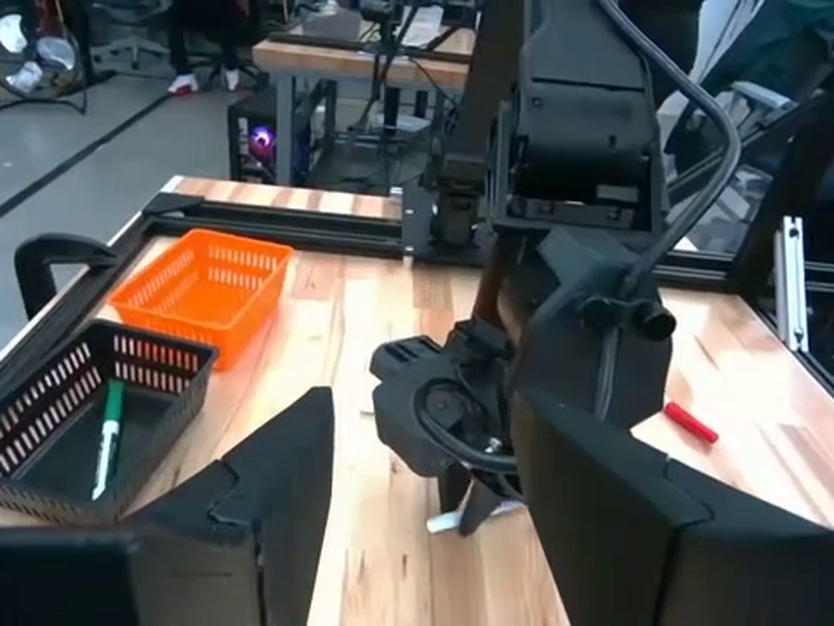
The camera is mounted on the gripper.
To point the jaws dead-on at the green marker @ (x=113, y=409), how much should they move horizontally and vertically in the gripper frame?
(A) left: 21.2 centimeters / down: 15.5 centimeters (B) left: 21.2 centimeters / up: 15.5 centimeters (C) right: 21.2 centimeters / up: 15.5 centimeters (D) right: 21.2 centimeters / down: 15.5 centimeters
(A)
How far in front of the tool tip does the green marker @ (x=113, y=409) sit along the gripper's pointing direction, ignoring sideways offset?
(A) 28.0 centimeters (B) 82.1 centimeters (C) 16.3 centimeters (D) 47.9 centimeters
(A)
